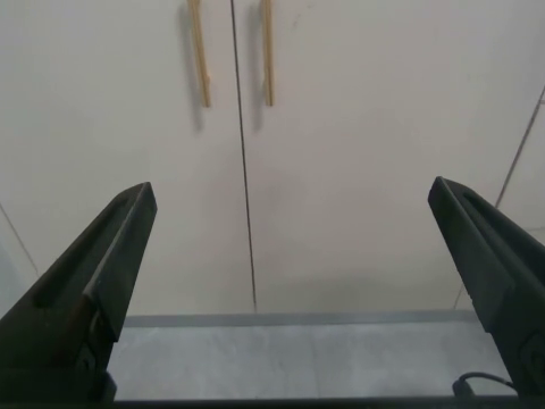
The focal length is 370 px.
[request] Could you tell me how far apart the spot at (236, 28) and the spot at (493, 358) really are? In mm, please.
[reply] 779 mm
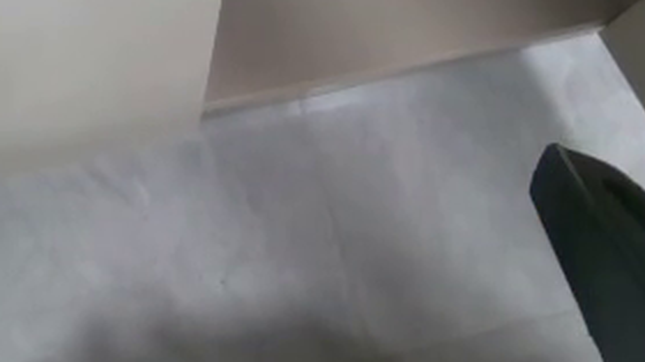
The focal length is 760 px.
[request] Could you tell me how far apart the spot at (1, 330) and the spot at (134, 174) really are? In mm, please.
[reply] 186 mm
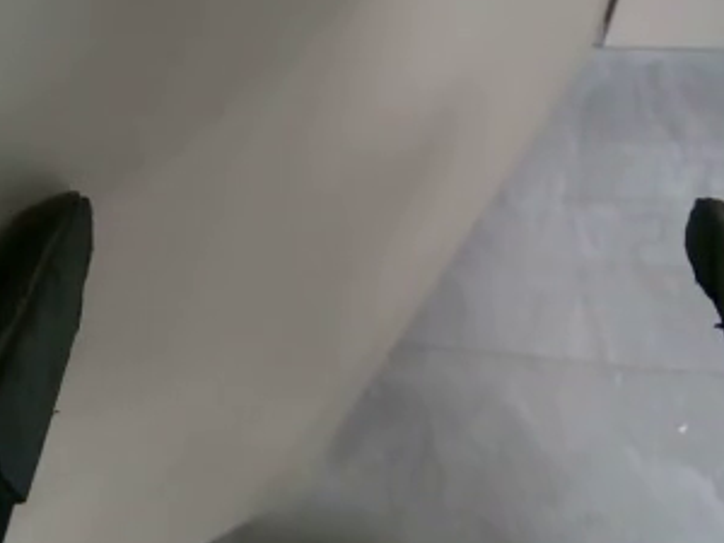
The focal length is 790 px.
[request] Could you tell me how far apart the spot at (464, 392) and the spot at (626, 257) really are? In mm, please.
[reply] 166 mm
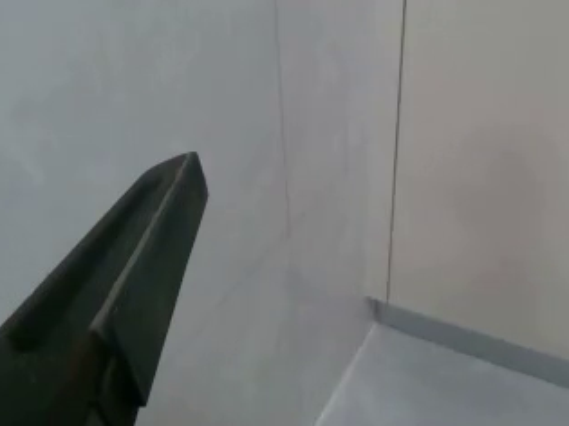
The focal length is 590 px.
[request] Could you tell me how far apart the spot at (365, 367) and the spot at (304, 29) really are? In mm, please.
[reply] 563 mm
